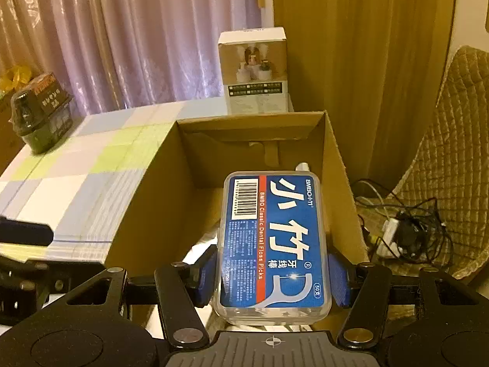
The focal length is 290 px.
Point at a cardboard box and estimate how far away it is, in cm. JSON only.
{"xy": [253, 87], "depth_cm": 56.3}
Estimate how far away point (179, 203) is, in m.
0.390
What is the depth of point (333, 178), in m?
0.346
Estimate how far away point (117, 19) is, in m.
1.210
